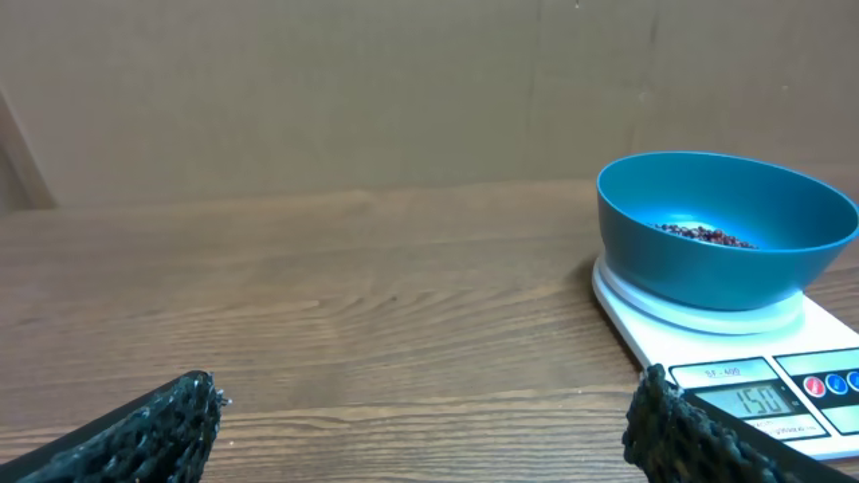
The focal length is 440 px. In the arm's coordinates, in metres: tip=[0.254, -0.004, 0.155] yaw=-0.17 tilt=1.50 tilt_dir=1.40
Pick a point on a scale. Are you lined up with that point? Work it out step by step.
Scale: pixel (765, 361)
Going straight down, the gripper lands: below the picture
Offset right in the picture ≈ 0.218 m
Offset up in the picture ≈ 0.145 m
Picture right, in the arm's axes = (cos(yaw), sin(yaw)) = (cos(-0.17), sin(-0.17)) = (0.986, -0.169)
Picture up, in the arm's axes = (-sin(yaw), cos(yaw)) = (0.169, 0.986)
Move = offset right * picture right + offset up * picture up = 0.218 * (0.986, -0.169) + 0.145 * (0.169, 0.986) = (0.239, 0.106) m
Target = tip + move = (0.254, -0.004) + (0.239, 0.106) = (0.493, 0.102) m
Length of the move = sqrt(0.239^2 + 0.106^2) = 0.261 m
Lined up (within 0.02 m)? 0.261 >= 0.02, so no
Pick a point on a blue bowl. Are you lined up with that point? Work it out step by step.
Blue bowl: pixel (744, 196)
Going straight down, the gripper lands: below the picture
Offset right in the picture ≈ 0.267 m
Offset up in the picture ≈ 0.280 m
Picture right, in the arm's axes = (cos(yaw), sin(yaw)) = (cos(-0.17), sin(-0.17)) = (0.986, -0.169)
Picture up, in the arm's axes = (-sin(yaw), cos(yaw)) = (0.169, 0.986)
Move = offset right * picture right + offset up * picture up = 0.267 * (0.986, -0.169) + 0.280 * (0.169, 0.986) = (0.311, 0.231) m
Target = tip + move = (0.254, -0.004) + (0.311, 0.231) = (0.565, 0.227) m
Length of the move = sqrt(0.311^2 + 0.231^2) = 0.387 m
Lined up (within 0.02 m)? 0.387 >= 0.02, so no
